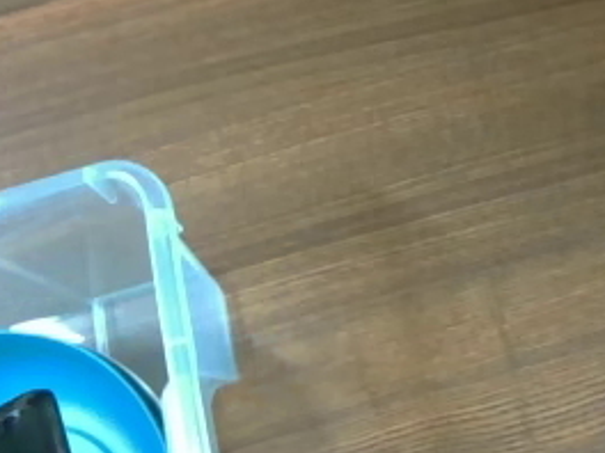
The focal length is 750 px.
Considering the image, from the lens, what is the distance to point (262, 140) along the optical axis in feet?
1.59

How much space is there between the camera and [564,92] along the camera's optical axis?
1.479ft

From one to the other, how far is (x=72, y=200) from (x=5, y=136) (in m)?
0.20

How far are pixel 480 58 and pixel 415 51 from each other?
4.3 centimetres

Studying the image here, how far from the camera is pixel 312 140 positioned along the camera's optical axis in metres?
0.48

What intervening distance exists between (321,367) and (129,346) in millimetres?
112

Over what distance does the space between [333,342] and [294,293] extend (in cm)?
3.7

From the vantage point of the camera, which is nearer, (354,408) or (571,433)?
(571,433)

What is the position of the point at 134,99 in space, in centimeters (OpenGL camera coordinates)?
(-10.8, 8.5, -51.3)

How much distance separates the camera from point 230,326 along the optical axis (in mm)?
455

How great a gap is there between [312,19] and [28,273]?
237mm

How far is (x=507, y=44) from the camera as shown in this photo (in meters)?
0.47

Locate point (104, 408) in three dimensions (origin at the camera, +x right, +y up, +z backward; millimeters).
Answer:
(-96, -90, -407)

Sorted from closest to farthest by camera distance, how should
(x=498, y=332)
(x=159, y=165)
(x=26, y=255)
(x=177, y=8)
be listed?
(x=26, y=255)
(x=498, y=332)
(x=159, y=165)
(x=177, y=8)

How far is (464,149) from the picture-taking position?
1.490 feet

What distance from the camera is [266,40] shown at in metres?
0.51

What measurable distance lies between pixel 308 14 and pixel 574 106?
190 millimetres

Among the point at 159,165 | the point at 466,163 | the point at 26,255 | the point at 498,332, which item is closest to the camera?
the point at 26,255

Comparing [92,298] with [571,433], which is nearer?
[571,433]

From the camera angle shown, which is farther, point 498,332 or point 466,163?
point 466,163

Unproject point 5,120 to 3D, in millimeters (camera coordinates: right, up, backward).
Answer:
(-192, 72, -529)

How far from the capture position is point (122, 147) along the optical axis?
50.5cm

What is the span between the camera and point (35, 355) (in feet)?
1.33
